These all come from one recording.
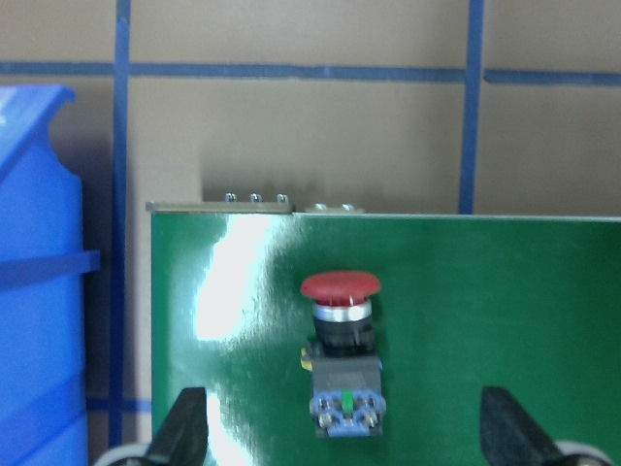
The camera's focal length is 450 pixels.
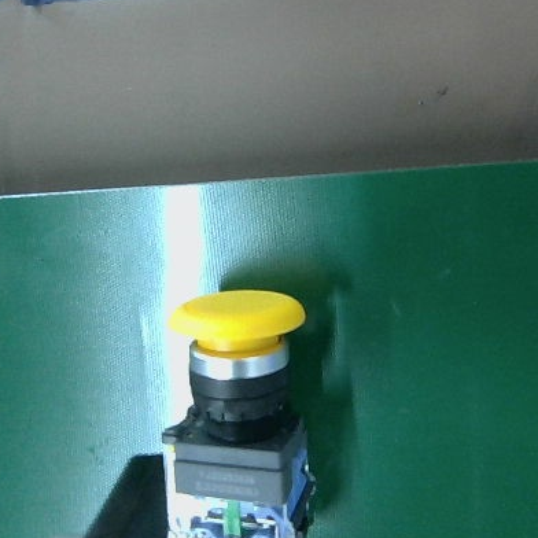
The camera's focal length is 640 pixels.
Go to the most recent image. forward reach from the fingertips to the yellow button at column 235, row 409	21 mm.
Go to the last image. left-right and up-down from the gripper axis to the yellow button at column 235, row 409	Left by 33 mm, up by 6 mm.
